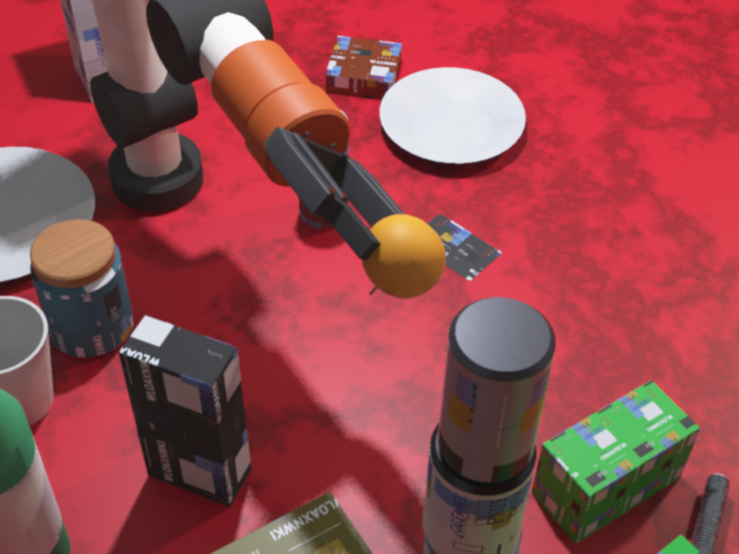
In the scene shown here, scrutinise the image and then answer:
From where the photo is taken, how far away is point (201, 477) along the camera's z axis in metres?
1.000

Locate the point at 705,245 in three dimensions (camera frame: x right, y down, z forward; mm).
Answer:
(356, -34, 1238)

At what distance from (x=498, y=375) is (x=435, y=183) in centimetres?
62.2

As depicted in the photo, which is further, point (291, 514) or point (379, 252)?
point (291, 514)

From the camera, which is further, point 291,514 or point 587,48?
point 587,48

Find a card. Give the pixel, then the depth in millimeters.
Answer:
(463, 248), 1229 millimeters

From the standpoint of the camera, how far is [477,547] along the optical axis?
0.837 m

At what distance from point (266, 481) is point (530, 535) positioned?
9.30 inches

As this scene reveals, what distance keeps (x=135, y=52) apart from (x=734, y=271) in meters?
0.648

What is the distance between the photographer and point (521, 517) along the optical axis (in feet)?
2.751

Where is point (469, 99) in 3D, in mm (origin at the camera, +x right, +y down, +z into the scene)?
(119, -211, 1383)

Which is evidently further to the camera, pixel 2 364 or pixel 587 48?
pixel 587 48

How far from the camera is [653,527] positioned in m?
1.013

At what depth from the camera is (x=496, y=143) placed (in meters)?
1.323

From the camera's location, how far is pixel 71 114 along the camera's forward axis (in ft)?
4.473

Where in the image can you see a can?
(494, 388)

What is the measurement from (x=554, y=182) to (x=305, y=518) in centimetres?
53.9

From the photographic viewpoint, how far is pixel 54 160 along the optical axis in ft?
4.218

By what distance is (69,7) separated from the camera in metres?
1.293
